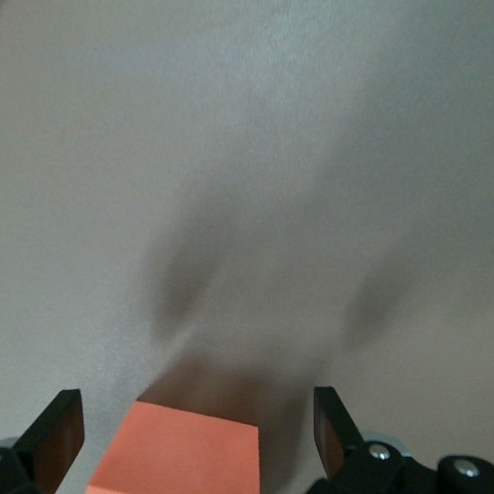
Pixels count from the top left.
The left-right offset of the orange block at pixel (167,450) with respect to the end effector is 13 mm left.
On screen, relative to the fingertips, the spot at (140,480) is lower.
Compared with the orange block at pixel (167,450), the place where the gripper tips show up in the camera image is higher.
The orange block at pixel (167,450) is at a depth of 157 mm.
